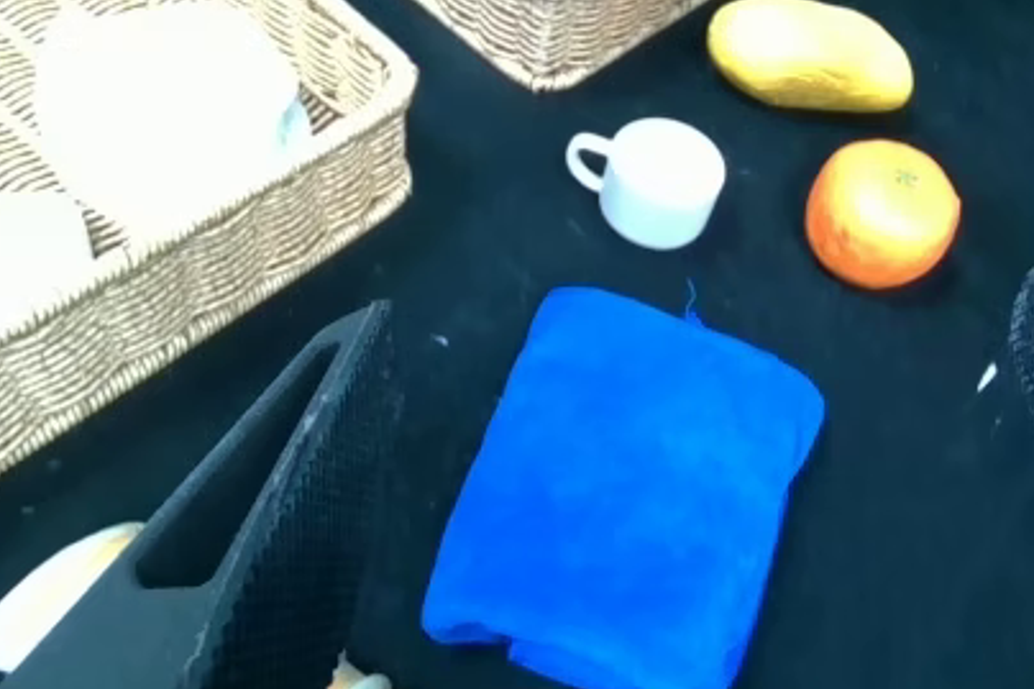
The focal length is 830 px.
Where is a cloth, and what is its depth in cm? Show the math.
Location: (633, 503)
Opposite edges: (482, 442), (777, 542)
Size in pixels = sqrt((777 - 482)^2 + (542 - 442)^2) = 311 px
True size ≈ 11.7 cm
Distance from the camera = focal length * true size / size in pixels = 830 * 11.7 / 311 = 31.2 cm
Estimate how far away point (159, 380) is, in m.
0.32
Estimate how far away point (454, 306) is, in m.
0.36
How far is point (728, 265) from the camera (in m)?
0.41
